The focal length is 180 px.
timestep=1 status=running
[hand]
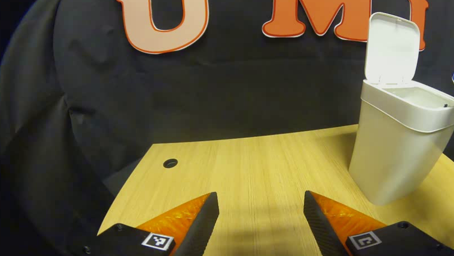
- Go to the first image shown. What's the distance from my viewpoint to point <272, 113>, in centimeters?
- about 56.8 cm
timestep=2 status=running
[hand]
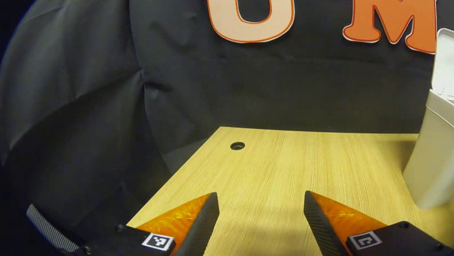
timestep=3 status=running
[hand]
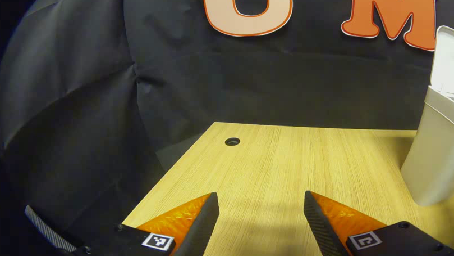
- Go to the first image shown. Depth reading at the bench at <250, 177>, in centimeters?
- about 46.4 cm
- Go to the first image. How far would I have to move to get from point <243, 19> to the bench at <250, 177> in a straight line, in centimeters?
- about 47.4 cm
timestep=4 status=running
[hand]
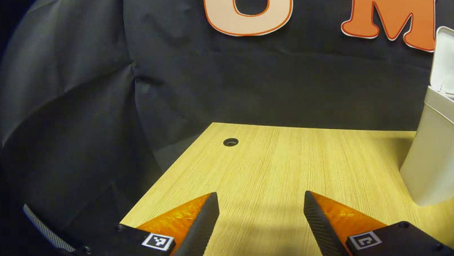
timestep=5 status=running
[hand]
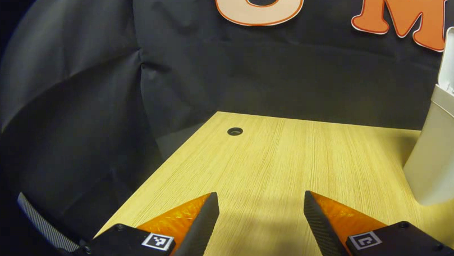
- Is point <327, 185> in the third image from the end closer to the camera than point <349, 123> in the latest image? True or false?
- true
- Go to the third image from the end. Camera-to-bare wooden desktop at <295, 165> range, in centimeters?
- about 41.0 cm
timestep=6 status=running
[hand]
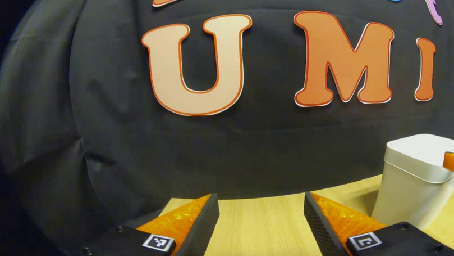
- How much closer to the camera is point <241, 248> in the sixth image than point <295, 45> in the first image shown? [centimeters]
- 12.2 cm
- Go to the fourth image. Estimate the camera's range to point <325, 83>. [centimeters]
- about 42.2 cm
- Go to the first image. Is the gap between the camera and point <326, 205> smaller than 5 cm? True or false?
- false
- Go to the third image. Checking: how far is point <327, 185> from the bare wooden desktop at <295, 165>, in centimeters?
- about 10.1 cm
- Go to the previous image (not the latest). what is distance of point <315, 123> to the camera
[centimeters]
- about 51.2 cm
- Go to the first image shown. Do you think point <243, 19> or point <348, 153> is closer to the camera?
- point <243, 19>
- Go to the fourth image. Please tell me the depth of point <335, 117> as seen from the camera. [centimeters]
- about 48.1 cm
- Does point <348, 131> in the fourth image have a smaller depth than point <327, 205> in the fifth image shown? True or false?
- false
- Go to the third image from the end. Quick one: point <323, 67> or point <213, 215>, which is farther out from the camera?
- point <323, 67>
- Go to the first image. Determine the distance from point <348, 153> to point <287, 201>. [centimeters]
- about 30.7 cm
